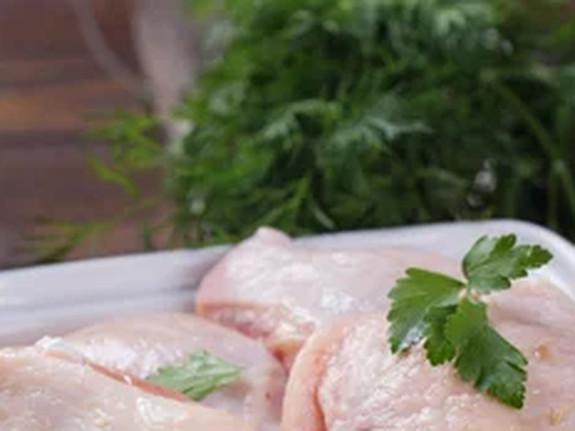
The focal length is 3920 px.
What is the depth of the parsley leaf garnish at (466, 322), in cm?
102.3
